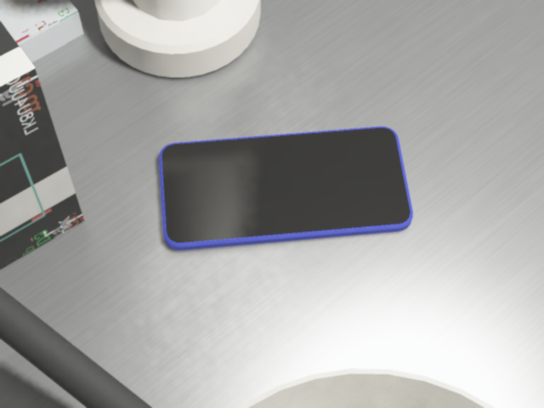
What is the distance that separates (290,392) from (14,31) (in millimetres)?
320

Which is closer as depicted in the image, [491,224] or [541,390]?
[541,390]

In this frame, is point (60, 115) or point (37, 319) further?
point (60, 115)

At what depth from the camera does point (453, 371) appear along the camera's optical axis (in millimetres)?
598

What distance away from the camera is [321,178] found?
0.651 m

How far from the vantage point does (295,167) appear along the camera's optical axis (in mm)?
654

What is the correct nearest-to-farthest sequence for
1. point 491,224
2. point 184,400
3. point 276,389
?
point 276,389
point 184,400
point 491,224

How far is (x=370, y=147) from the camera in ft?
2.174

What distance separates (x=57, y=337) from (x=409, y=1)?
36.6cm

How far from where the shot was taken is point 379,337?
60.7 centimetres

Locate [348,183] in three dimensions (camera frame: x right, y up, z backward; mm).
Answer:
(50, 14, -649)

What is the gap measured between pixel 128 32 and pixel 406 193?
0.215 metres

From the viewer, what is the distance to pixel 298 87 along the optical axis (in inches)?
27.36

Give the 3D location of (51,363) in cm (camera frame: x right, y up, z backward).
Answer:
(-11.8, -8.6, -53.4)

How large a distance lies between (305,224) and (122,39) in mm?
179

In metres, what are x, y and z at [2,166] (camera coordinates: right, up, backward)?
(-0.147, 0.021, -0.542)

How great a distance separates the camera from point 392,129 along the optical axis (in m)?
0.671

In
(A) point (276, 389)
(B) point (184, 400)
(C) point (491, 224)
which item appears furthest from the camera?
(C) point (491, 224)

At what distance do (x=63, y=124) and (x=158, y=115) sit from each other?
6.5cm

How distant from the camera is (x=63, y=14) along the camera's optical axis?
69.0 cm

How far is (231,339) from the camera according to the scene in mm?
605

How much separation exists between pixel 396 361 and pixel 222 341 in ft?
0.348
